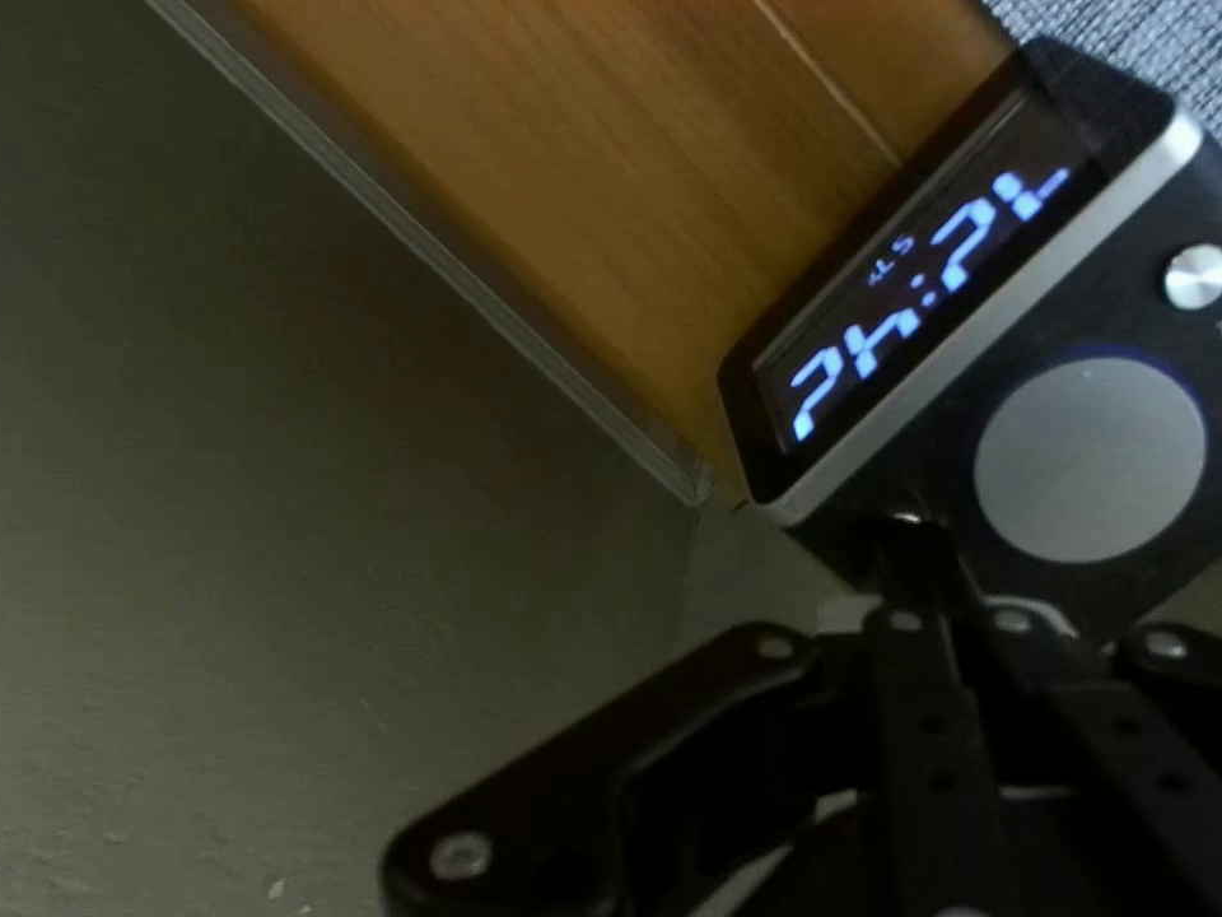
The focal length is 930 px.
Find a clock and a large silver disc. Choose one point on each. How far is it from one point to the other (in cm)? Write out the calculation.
Clock: pixel (1085, 317), depth: about 15.5 cm
Large silver disc: pixel (1091, 459), depth: about 16.2 cm
Difference in the image plane: about 2.4 cm
Depth difference = 16.2 - 15.5 = 0.7 cm
Total distance = sqrt(difference in the image plane^2 + depth difference^2) = sqrt(2.4^2 + 0.7^2) = 2.5 cm
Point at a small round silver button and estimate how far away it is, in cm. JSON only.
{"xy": [1198, 275], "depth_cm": 15.0}
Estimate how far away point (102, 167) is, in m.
0.50
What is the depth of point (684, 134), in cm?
20.7
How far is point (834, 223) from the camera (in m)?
0.21
